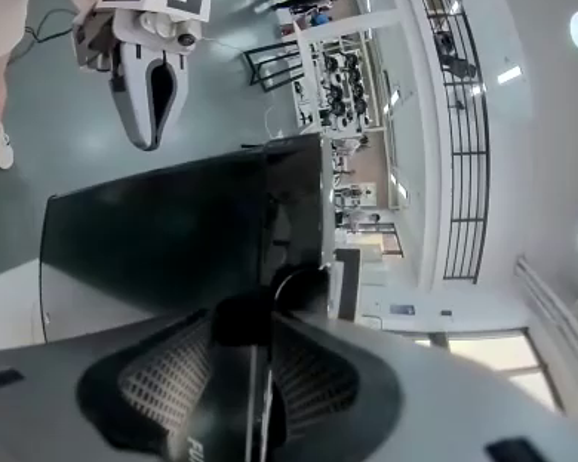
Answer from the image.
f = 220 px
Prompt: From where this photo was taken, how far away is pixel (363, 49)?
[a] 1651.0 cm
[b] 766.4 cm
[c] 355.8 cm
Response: c

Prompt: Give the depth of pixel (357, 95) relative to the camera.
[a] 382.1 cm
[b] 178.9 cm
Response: a

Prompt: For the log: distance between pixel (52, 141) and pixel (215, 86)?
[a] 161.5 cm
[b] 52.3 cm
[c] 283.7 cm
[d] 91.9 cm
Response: a

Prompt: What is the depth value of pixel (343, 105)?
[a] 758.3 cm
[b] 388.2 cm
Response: b

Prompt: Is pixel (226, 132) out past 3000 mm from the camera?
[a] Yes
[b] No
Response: b

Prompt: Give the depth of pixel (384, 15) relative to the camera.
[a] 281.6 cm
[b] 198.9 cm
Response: a

